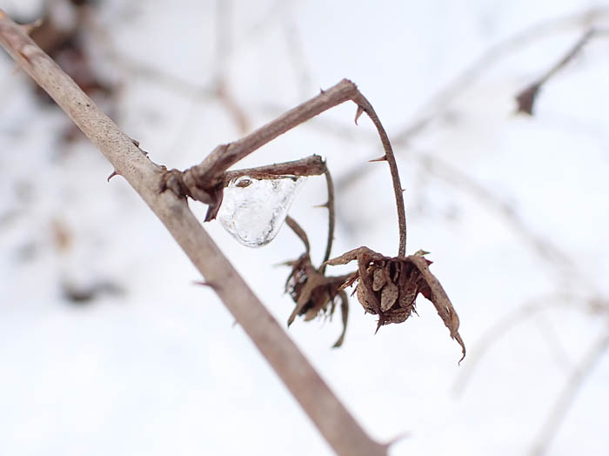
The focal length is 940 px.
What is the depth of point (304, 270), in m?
0.131
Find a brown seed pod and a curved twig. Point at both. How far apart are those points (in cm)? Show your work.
Brown seed pod: at (398, 287), depth ≈ 11.6 cm
Curved twig: at (391, 166), depth ≈ 11.7 cm
Gap in the image plane ≈ 1.5 cm
Depth gap = 11.7 − 11.6 = 0.1 cm
Straight-line distance = √(gap in the image plane² + depth gap²) = √(1.5² + 0.1²) = 1.5 cm
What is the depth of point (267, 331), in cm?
9.5
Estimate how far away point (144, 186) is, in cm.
10.7
